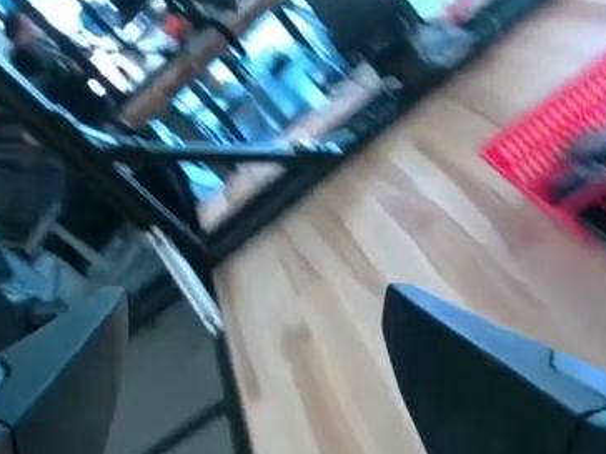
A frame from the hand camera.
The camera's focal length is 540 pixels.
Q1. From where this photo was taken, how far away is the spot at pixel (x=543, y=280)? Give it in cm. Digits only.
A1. 44.7

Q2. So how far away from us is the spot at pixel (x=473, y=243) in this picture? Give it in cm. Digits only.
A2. 51.1

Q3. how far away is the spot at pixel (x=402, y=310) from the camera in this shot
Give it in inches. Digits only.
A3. 4.0

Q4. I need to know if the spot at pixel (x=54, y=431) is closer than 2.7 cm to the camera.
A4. No

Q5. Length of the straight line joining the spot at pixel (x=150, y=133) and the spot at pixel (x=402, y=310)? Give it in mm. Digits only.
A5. 1662

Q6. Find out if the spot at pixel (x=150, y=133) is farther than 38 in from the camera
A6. Yes

